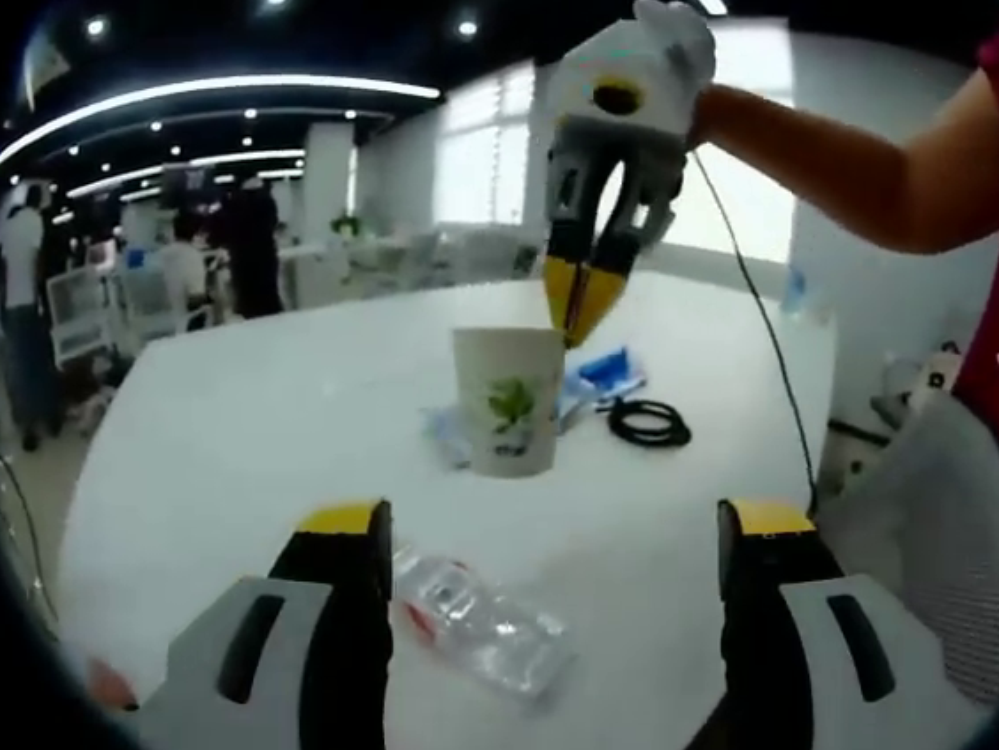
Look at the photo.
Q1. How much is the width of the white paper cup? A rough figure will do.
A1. 51 mm.

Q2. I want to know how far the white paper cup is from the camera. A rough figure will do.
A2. 185 mm.

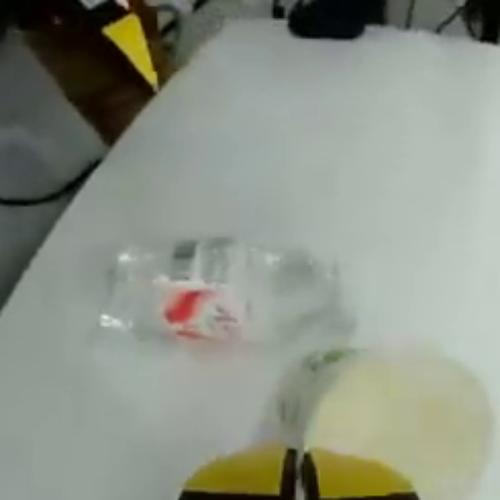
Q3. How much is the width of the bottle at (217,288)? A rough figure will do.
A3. 59 mm.

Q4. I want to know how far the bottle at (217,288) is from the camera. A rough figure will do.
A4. 225 mm.

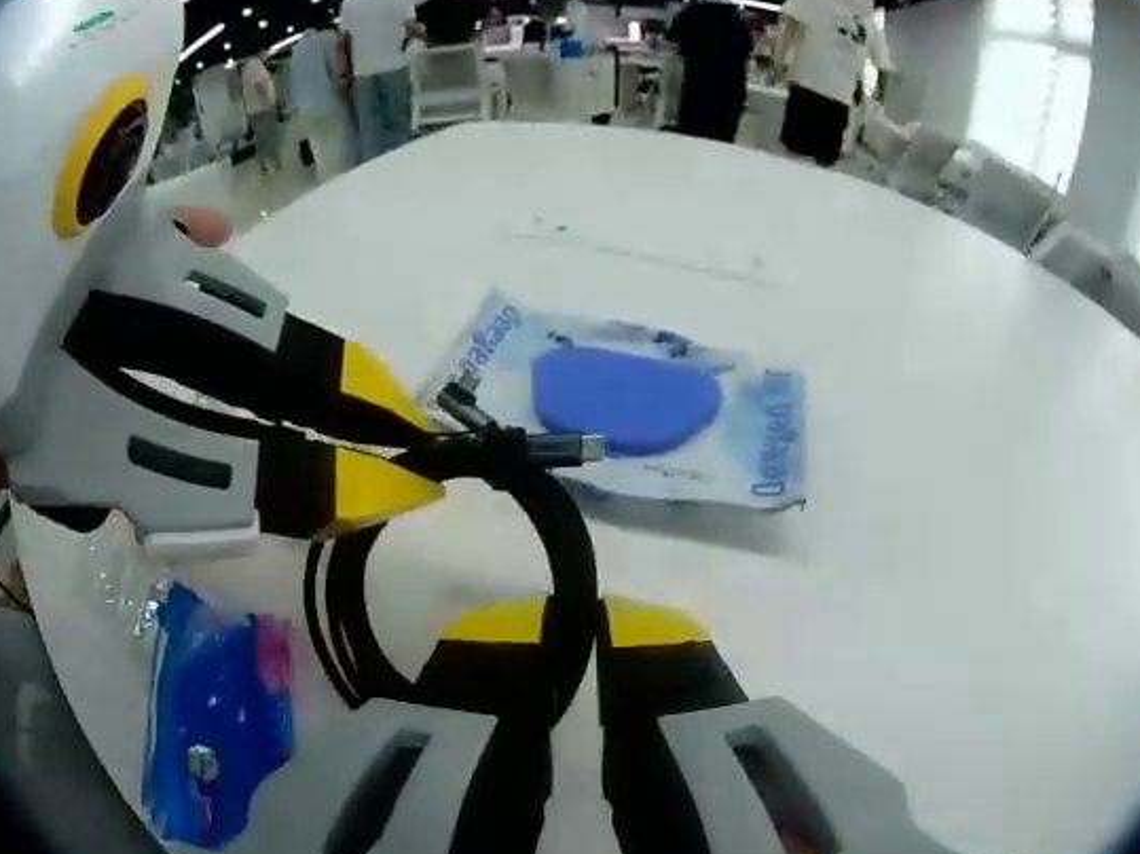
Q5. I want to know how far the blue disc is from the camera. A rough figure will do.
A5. 238 mm.

